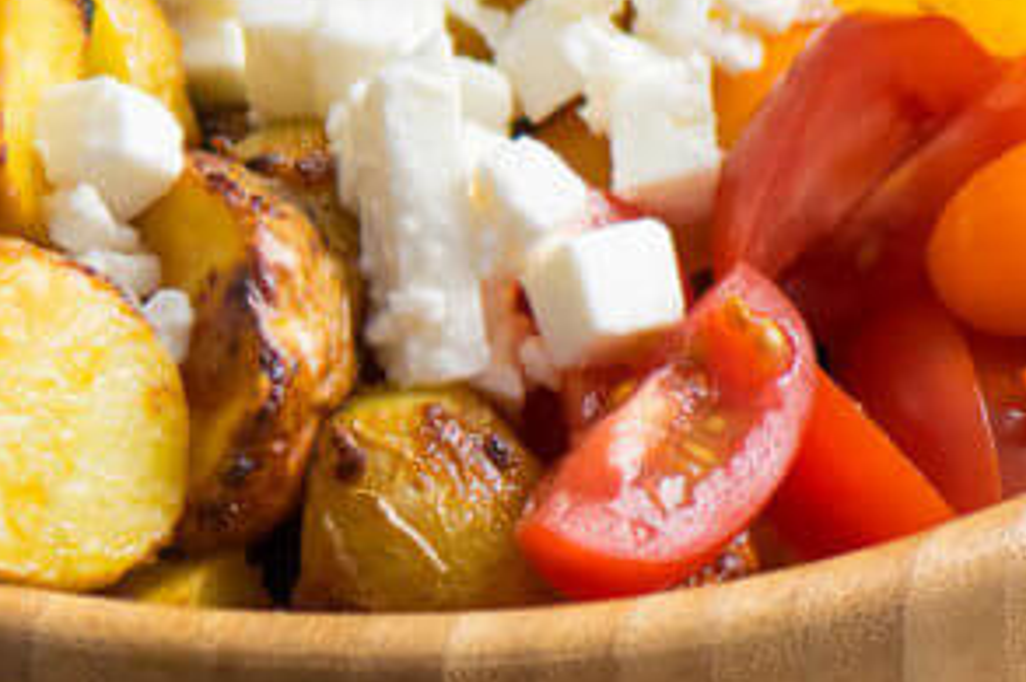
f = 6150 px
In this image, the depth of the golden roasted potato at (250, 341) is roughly 587 mm.
